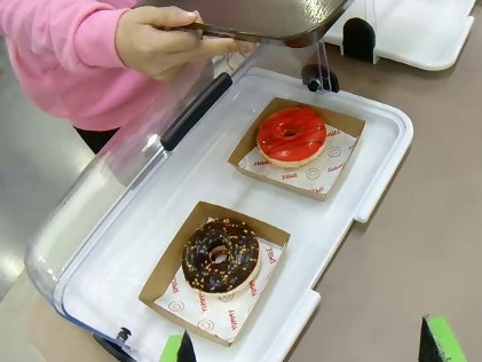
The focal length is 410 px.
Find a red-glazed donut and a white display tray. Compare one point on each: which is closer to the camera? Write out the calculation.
Red-glazed donut: at (292, 135), depth ≈ 54.2 cm
White display tray: at (96, 292), depth ≈ 48.8 cm
Compare the depths: 48.8 < 54.2
Answer: white display tray
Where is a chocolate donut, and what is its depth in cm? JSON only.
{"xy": [221, 261], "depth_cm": 45.6}
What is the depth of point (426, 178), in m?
0.517
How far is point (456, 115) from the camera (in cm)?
56.6
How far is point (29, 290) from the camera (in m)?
1.532
